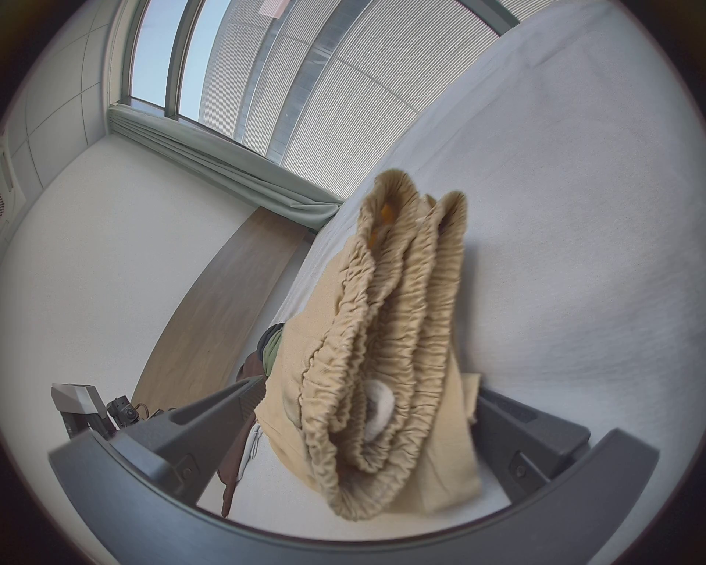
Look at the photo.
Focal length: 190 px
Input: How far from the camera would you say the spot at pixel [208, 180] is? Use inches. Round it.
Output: 43
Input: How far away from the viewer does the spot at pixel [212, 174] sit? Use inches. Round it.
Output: 39
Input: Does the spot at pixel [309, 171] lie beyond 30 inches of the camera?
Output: yes
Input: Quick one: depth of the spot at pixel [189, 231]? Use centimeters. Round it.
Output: 93
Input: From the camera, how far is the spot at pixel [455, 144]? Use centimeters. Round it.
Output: 19
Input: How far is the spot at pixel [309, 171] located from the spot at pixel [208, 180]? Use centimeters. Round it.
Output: 79
